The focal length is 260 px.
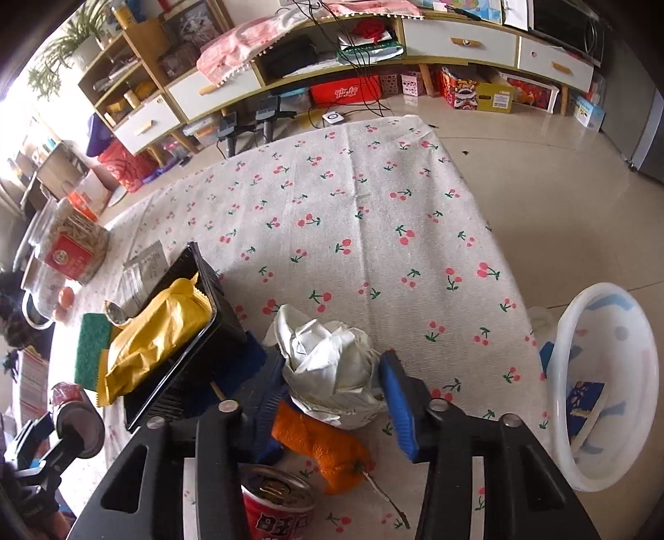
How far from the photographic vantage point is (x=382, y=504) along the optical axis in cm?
11.2

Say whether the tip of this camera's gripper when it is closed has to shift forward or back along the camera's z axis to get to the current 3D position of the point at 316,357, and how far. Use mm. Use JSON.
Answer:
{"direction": "back", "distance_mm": 27}

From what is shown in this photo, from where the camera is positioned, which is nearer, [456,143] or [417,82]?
[456,143]

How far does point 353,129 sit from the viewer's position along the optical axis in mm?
242

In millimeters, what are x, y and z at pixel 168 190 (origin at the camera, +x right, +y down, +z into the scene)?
(-241, -149, 295)

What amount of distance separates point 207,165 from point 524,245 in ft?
3.82

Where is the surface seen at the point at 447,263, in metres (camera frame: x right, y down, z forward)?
(0.081, -0.020, 0.167)

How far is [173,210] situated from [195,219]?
0.207ft

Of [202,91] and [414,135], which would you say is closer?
[414,135]

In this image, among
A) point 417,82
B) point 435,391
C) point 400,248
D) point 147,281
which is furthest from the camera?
point 417,82

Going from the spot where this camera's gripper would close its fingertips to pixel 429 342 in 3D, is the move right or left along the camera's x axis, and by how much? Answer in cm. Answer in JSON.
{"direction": "right", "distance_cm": 5.8}

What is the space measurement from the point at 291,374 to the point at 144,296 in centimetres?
17.9

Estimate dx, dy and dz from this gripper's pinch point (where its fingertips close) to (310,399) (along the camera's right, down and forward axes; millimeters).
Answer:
(-11, 11, -22)

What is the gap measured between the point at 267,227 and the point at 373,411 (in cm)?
17.0

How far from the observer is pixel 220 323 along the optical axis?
116 mm

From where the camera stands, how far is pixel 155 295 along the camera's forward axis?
0.18 meters

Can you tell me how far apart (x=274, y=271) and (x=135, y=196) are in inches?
58.32

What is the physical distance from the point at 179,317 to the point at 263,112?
0.97 meters

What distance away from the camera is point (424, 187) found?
19.9 centimetres

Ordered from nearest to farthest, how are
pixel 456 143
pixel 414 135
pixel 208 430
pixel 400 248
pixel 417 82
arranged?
pixel 208 430
pixel 400 248
pixel 414 135
pixel 456 143
pixel 417 82

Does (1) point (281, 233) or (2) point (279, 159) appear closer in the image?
(1) point (281, 233)

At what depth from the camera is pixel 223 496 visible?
0.134 feet

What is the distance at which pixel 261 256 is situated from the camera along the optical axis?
202mm

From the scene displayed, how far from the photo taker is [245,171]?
258 mm

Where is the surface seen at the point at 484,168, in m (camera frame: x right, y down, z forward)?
(0.435, -0.357, 0.579)

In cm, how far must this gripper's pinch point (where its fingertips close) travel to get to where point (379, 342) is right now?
3.7

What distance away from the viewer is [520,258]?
0.46 metres
